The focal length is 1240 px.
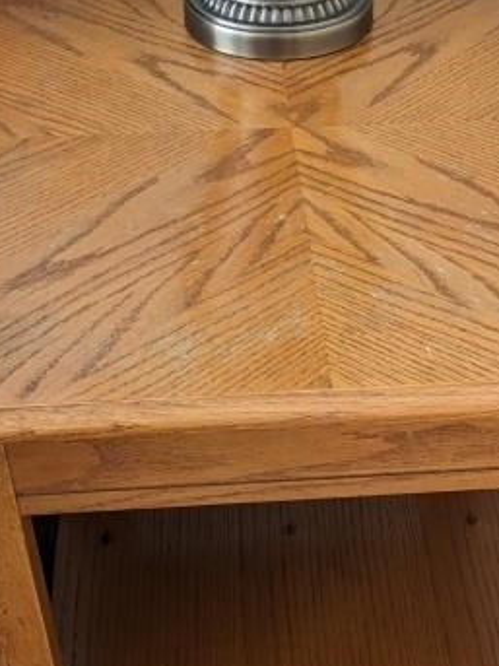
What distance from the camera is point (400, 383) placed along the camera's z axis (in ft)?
2.36

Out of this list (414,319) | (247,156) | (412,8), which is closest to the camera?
(414,319)

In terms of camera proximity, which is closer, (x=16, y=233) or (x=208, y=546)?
(x=16, y=233)

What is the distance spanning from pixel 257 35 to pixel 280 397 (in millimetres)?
418

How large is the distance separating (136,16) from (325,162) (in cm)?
29

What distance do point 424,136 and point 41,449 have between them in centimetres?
38

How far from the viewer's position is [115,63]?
105 centimetres

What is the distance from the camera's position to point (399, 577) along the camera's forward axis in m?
1.20

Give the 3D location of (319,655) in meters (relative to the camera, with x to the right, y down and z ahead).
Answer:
(0.06, 0.30, 1.12)

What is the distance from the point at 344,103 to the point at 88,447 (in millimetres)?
374

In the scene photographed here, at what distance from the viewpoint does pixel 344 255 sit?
82cm

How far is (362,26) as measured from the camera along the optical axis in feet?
3.48

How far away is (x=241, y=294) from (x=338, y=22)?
0.34 metres

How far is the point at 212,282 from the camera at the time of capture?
805mm

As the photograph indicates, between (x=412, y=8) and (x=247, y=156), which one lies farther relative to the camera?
(x=412, y=8)

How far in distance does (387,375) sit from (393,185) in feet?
0.69

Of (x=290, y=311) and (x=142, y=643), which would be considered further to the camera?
(x=142, y=643)

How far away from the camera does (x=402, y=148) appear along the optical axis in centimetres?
93

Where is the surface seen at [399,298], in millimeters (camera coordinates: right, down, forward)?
(94, -21, 786)

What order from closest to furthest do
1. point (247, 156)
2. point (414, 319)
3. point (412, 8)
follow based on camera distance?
point (414, 319) → point (247, 156) → point (412, 8)

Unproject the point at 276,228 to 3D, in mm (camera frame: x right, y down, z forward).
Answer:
(18, -70, 852)

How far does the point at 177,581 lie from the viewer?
1.20m

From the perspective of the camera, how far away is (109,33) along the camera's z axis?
108 cm
